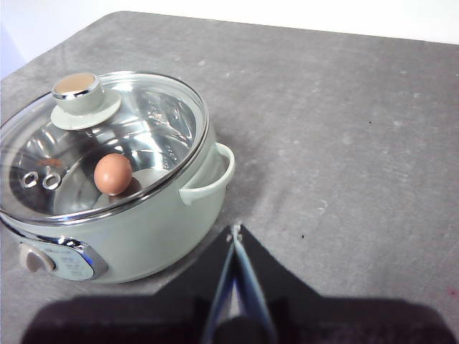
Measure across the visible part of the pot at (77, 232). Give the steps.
Real span ≈ 25.8 cm
Opposite edges: (117, 72), (117, 282)
Apparent span = 282 - 72 = 210 px
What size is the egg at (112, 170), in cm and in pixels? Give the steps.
Real span ≈ 5.0 cm
Opposite edges: (112, 153), (112, 195)
Apparent span = 195 - 153 = 42 px
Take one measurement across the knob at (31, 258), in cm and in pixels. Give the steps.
Real span ≈ 3.3 cm
Opposite edges: (19, 250), (50, 271)
Apparent span = sqrt((50 - 19)^2 + (271 - 250)^2) = 37 px
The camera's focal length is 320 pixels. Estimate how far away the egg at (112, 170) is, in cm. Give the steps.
Depth = focal length * real span / apparent span = 320 * 5.0 / 42 = 38.1 cm
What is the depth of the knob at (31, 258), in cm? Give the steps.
Depth = focal length * real span / apparent span = 320 * 3.3 / 37 = 28.5 cm
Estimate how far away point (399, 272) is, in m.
0.348
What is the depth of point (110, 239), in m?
0.294
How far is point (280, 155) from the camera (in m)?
0.488
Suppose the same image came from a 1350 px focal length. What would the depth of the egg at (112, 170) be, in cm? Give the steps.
Depth = focal length * real span / apparent span = 1350 * 5.0 / 42 = 160.7 cm
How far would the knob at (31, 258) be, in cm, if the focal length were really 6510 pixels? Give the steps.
Depth = focal length * real span / apparent span = 6510 * 3.3 / 37 = 580.6 cm
